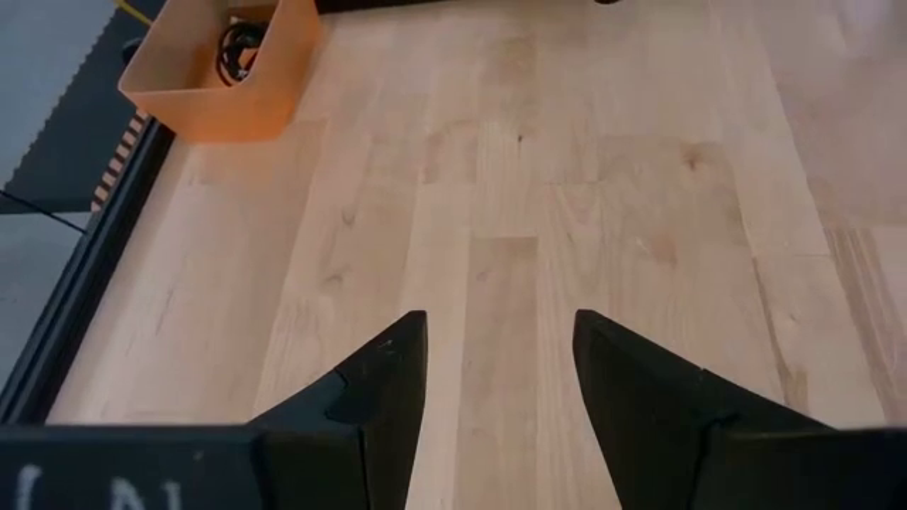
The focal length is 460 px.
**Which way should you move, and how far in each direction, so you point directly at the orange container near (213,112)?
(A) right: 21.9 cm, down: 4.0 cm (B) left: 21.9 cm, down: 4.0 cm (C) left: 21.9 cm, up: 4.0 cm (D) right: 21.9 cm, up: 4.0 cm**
(C)

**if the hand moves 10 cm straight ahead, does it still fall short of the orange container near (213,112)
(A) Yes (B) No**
(A)

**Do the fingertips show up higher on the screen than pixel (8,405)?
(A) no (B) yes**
(B)

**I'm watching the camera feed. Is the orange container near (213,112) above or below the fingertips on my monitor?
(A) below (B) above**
(B)

